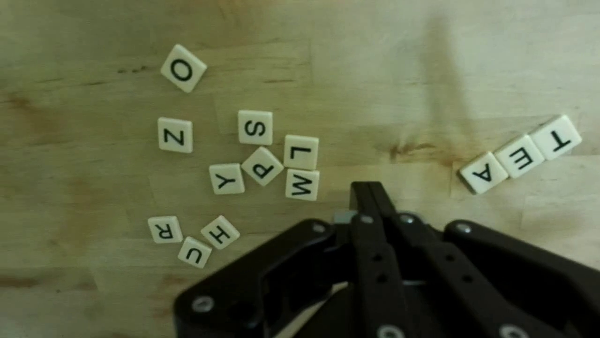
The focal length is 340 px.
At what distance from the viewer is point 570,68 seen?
0.548 ft

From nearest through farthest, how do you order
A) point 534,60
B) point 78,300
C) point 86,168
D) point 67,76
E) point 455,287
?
1. point 455,287
2. point 534,60
3. point 67,76
4. point 86,168
5. point 78,300

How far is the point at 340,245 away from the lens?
0.121 metres

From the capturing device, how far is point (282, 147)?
0.196 m

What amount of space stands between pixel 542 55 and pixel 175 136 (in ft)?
0.636

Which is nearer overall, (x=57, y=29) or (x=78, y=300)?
(x=57, y=29)

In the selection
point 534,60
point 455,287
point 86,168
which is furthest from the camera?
point 86,168

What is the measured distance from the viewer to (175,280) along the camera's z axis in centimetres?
24.6

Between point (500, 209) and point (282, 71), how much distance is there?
147 mm

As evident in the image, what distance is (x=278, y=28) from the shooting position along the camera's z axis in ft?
0.563

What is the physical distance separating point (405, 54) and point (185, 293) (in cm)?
14.6

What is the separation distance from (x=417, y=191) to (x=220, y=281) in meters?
0.141

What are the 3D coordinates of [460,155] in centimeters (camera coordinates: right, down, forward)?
(8.7, -0.9, 19.0)

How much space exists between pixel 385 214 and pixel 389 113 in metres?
0.070

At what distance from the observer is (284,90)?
7.24 inches

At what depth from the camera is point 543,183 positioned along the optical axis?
192 millimetres

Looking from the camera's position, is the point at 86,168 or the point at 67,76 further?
the point at 86,168

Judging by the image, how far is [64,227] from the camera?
0.236 metres

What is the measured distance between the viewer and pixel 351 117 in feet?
0.612

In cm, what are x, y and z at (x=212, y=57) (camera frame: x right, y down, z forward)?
(-4.8, -5.9, 18.1)

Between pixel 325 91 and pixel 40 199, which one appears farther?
pixel 40 199

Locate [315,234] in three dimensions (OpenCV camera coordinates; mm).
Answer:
(4, 21, 116)

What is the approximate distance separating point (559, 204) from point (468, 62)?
0.100 meters
